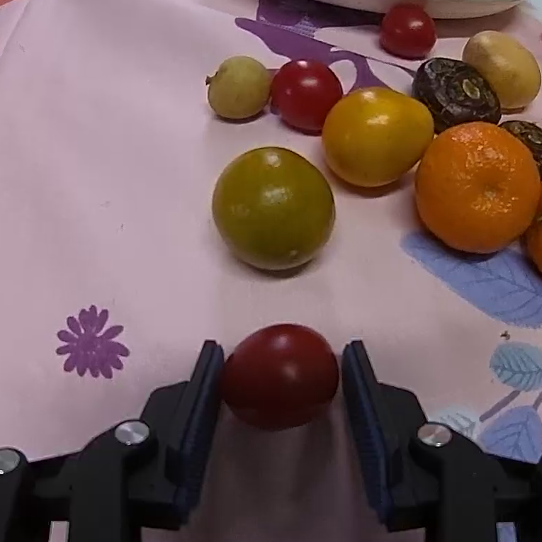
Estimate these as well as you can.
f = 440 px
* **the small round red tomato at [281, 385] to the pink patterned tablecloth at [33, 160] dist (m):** 0.15
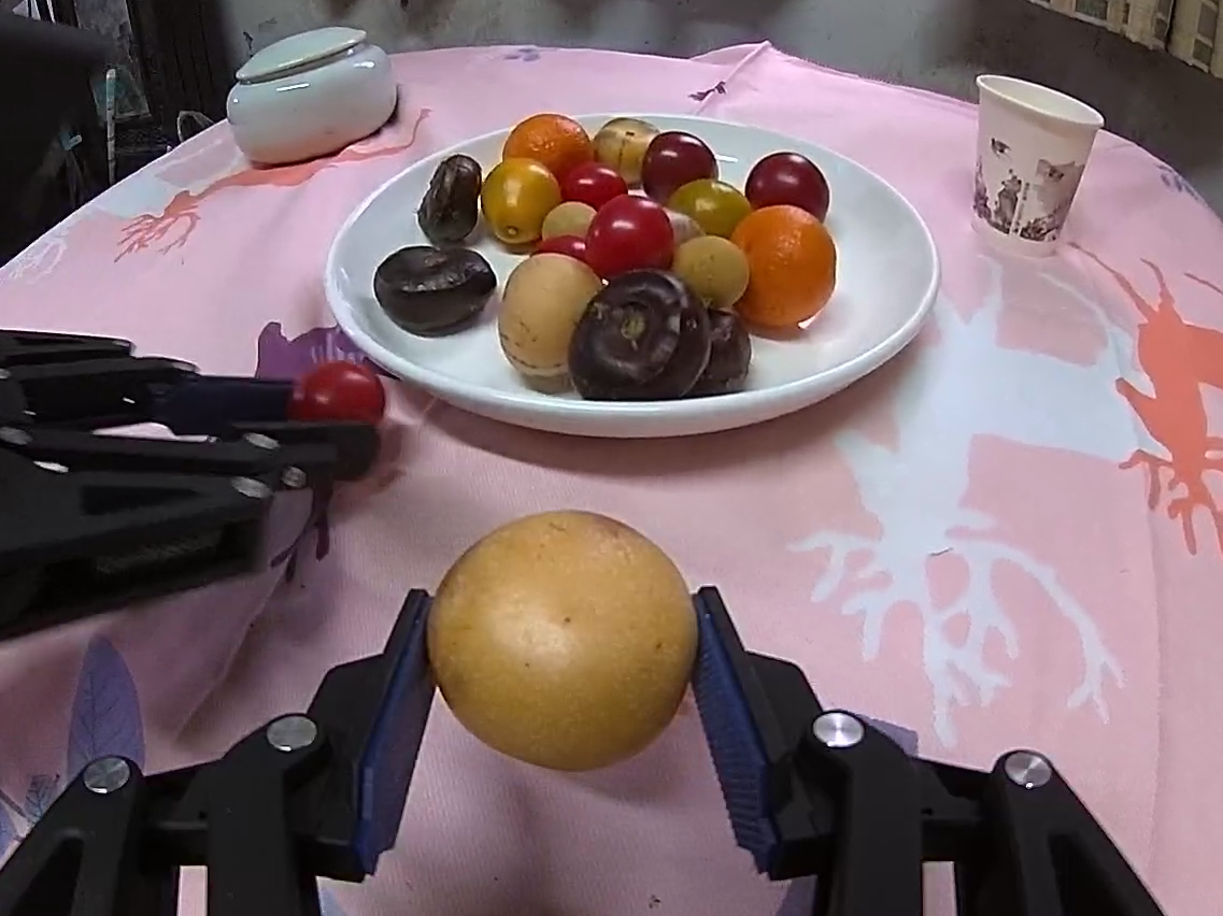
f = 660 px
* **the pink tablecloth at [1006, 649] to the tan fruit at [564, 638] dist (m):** 0.13
